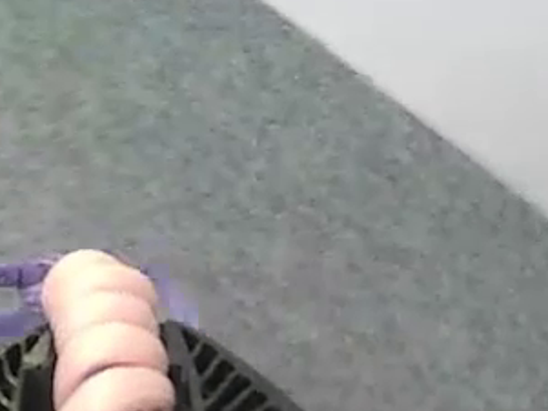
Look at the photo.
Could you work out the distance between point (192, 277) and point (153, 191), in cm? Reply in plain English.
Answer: Somewhere around 5 centimetres.
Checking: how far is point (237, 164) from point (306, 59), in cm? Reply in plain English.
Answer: I get 9 centimetres.
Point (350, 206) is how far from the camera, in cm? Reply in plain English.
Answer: Approximately 44 centimetres.
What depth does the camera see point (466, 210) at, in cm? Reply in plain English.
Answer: Point (466, 210) sits about 46 centimetres away.
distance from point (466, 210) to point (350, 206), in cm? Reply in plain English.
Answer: Roughly 7 centimetres.
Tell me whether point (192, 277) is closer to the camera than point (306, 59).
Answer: yes
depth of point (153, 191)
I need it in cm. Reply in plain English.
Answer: Point (153, 191) sits about 42 centimetres away.
